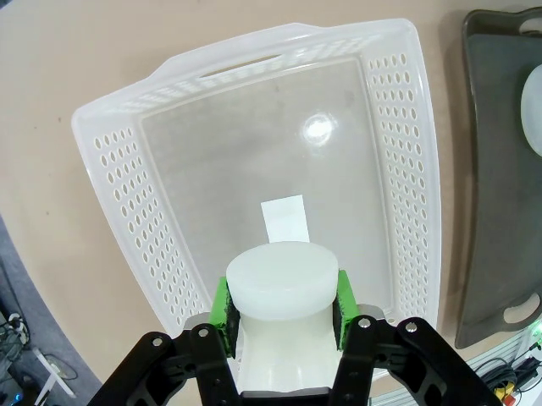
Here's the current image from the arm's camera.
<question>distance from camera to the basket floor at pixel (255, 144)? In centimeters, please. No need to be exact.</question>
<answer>About 24 centimeters.</answer>
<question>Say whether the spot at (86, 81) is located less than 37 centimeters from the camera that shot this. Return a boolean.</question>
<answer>True</answer>
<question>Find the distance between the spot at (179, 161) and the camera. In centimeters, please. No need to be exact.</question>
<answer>The camera is 24 centimeters from the spot at (179, 161).</answer>
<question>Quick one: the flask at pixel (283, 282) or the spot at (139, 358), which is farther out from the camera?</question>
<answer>The flask at pixel (283, 282) is the more distant one.</answer>
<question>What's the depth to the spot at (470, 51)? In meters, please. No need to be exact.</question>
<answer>Roughly 0.21 meters from the viewpoint.</answer>
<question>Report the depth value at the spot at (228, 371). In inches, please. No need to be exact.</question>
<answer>3 inches, roughly.</answer>
